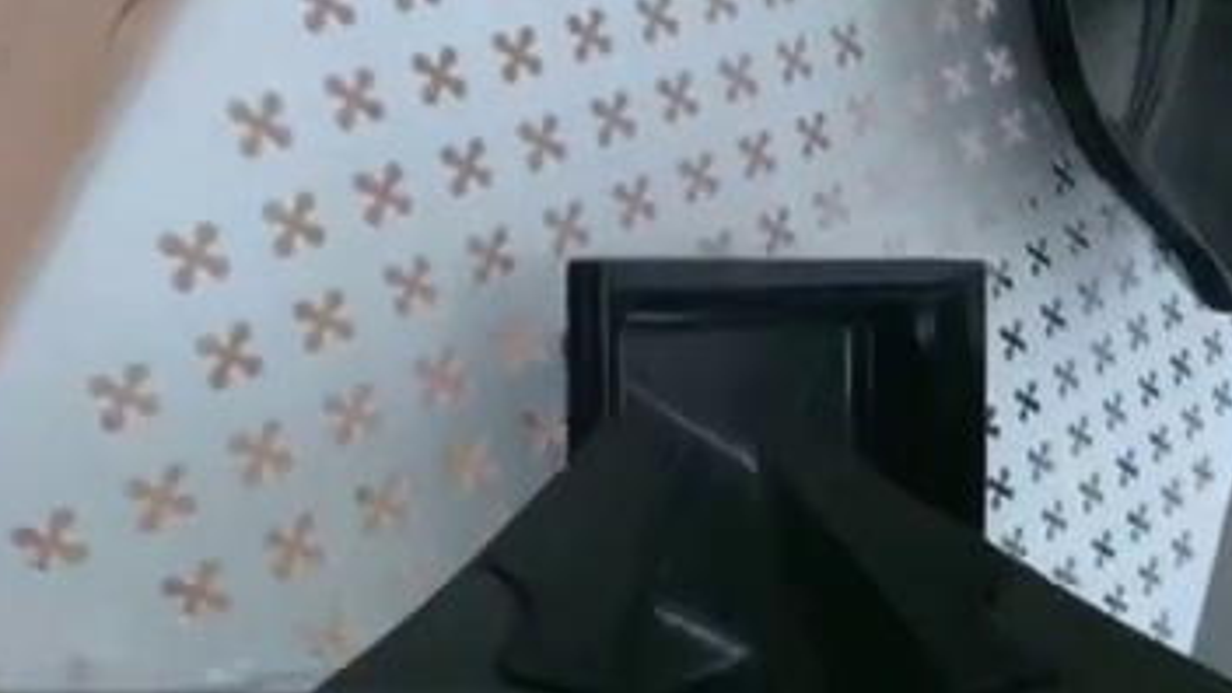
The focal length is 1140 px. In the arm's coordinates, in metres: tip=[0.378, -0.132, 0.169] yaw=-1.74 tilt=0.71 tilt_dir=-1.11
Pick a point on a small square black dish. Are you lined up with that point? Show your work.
Small square black dish: at (775, 372)
Going straight down, the gripper lands at: (517, 428)
Error right in the picture ≈ 0.019 m
Error up in the picture ≈ 0.007 m
Picture right, in the arm's axes = (cos(yaw), sin(yaw)) = (cos(-1.74), sin(-1.74)) = (-0.168, -0.986)
Picture up, in the arm's axes = (-sin(yaw), cos(yaw)) = (0.986, -0.168)
Move = error right × picture right + error up × picture up = 0.019 × (-0.168, -0.986) + 0.007 × (0.986, -0.168) = (0.004, -0.020) m
Target = tip + move = (0.378, -0.132) + (0.004, -0.020) = (0.382, -0.152) m
Distance to move = √(0.004² + (-0.020)²) = 0.02040 m
Lined up (within 0.02 m)? 0.02040 ≥ 0.02, so no
